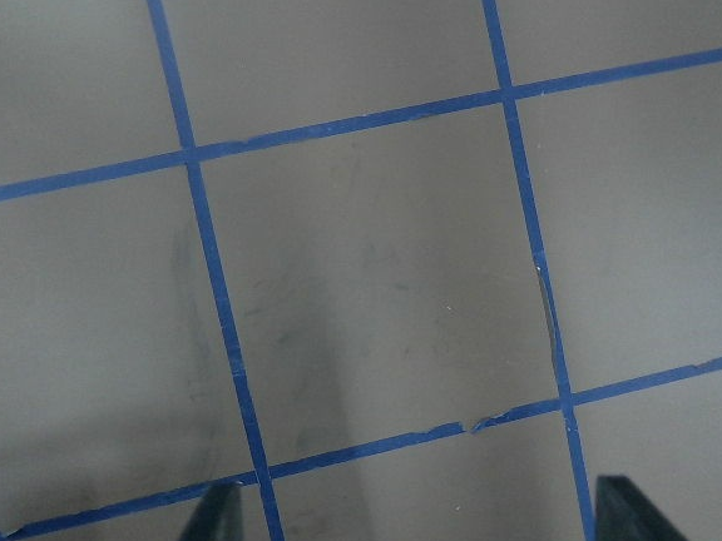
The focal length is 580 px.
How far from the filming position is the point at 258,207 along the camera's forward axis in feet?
1.392

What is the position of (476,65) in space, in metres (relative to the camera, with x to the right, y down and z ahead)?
(0.087, -0.153, 0.432)

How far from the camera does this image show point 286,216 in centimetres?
42.6

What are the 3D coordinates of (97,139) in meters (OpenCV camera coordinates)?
(-0.186, -0.092, 0.414)

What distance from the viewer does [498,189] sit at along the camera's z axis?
437 millimetres

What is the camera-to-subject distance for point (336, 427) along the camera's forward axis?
1.429 feet

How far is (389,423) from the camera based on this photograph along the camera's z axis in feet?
1.439

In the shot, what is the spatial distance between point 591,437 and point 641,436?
4.2 centimetres

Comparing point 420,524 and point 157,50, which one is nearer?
point 157,50

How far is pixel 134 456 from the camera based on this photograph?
425 mm

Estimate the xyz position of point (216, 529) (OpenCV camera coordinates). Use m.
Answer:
(-0.031, 0.055, 0.123)

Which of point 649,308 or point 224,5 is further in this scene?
point 649,308

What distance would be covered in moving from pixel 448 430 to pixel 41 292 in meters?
0.313

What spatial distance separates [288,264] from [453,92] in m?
0.178

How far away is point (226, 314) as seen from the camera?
0.426 meters

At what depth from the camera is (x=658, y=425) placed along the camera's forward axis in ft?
1.494

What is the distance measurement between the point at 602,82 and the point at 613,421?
0.869 feet

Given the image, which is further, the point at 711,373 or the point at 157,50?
the point at 711,373

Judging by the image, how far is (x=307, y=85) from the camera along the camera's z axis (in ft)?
1.389

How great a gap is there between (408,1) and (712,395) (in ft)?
1.279

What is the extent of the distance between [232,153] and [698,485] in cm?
45.1
